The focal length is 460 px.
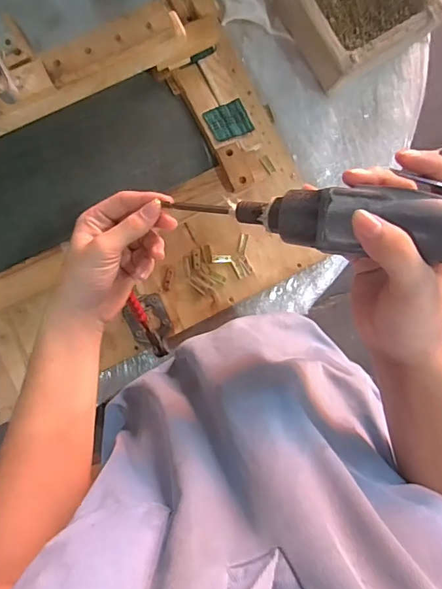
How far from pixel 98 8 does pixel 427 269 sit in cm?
65.0

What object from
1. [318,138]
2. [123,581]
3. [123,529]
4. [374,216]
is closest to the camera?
[123,581]

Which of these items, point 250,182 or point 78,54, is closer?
point 78,54

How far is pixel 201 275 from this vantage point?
0.654 metres

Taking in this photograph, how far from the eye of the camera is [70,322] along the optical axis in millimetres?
406

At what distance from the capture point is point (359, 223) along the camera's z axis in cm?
29.6

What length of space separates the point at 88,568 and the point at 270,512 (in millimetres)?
91

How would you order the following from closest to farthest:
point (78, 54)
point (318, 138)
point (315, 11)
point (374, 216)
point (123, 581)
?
point (123, 581)
point (374, 216)
point (78, 54)
point (315, 11)
point (318, 138)

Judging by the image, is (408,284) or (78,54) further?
(78,54)

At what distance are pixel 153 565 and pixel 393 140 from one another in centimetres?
65.3

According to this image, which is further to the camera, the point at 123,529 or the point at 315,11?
the point at 315,11

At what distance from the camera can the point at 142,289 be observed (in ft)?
2.128

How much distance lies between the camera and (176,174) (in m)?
0.609

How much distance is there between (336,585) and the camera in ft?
0.650

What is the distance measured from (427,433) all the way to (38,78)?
527mm

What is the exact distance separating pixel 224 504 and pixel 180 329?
0.399 m

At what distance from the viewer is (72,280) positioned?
40.1cm

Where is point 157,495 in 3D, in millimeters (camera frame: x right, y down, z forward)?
(-41, 126, 298)

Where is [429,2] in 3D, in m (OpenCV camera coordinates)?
(0.284, -0.399, 0.607)

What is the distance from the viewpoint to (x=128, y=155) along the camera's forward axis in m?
0.586

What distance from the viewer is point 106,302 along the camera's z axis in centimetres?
43.8

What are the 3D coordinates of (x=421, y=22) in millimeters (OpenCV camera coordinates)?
(273, -373, 610)

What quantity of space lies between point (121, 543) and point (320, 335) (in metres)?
0.339
